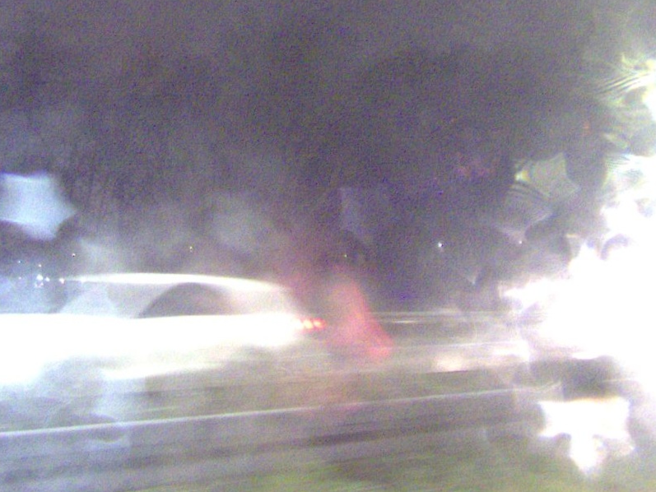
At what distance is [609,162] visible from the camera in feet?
107

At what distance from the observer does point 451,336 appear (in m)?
21.7

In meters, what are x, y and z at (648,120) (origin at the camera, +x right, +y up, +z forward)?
(12.22, 4.68, 34.84)

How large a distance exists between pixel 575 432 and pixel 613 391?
1.59 feet

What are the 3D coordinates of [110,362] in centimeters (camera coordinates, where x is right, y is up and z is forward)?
(-208, -108, 756)

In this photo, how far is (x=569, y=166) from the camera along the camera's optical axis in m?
32.8

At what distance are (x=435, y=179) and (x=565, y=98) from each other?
6.08 meters

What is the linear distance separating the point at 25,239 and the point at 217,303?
38.6ft

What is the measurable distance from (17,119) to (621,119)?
1019 inches

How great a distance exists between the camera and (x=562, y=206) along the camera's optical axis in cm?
3802

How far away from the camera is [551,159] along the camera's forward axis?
3648cm

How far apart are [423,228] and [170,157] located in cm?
1945

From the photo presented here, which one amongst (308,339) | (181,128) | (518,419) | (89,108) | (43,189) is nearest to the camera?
(518,419)

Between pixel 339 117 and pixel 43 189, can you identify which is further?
pixel 339 117

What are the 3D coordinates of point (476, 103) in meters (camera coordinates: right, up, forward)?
(6.34, 6.03, 37.86)

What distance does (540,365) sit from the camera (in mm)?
5917

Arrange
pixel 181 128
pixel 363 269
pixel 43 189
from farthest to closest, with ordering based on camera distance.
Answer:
pixel 363 269 → pixel 181 128 → pixel 43 189

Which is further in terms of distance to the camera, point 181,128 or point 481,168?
point 481,168

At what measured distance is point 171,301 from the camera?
9.93m

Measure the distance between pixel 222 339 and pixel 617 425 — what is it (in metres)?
3.79

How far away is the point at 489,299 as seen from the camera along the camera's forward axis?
2756 centimetres

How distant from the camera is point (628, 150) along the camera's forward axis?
35562 mm

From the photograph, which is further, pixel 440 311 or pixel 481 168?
pixel 481 168
